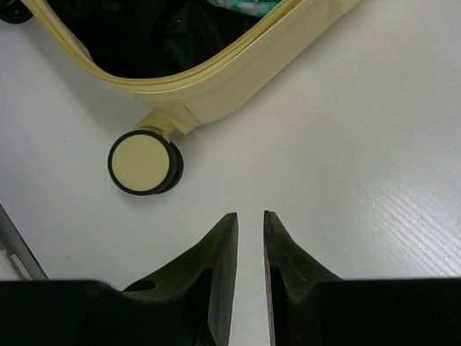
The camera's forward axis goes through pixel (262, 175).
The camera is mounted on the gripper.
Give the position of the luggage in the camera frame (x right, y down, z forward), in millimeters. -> (-51, -54, 244)
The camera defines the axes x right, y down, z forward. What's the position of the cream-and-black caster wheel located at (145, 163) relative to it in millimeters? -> (-95, -9, 278)
